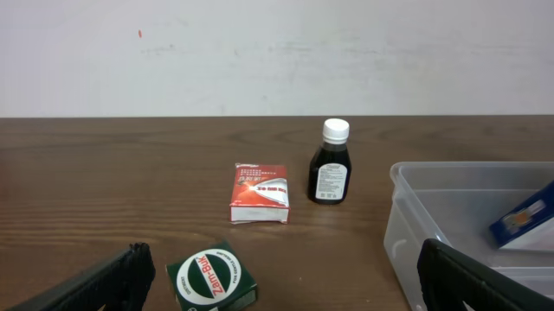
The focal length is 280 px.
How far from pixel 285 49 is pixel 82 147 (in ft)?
1.321

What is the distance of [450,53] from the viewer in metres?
0.578

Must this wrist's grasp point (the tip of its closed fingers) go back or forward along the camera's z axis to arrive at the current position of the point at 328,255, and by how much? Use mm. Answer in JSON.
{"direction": "forward", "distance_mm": 207}

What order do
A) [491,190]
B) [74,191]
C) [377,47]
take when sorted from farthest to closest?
[377,47]
[74,191]
[491,190]

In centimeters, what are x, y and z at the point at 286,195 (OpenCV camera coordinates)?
(0.8, 4.8, 34.1)

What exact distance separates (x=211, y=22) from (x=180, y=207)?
0.344 m

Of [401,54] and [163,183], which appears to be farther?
[401,54]

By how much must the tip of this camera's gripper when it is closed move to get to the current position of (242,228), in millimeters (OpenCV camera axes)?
(-42, 52, 236)

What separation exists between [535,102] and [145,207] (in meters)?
0.846

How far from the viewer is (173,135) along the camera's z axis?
0.525 metres

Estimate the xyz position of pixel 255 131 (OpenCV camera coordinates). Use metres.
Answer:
(-0.046, -0.048, 0.551)

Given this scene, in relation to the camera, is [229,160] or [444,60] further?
[444,60]

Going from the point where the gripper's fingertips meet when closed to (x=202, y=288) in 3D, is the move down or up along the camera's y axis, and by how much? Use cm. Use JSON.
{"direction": "down", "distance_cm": 7.8}

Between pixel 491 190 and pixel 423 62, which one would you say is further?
pixel 423 62

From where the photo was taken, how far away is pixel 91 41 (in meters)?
0.507

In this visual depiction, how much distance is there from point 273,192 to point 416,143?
1.100ft

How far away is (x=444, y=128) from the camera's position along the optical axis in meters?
0.597

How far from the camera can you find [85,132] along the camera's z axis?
1.714 feet

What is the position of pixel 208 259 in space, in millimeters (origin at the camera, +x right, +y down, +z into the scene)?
(-66, 96, 260)

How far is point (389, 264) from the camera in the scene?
0.966 feet

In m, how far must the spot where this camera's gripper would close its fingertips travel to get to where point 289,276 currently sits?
0.203

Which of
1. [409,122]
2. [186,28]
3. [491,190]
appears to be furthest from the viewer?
[409,122]

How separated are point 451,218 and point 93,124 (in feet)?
2.044

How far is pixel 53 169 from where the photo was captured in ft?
1.375

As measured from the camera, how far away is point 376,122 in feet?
2.001

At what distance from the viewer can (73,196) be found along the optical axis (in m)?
0.369

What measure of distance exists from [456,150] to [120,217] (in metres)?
0.554
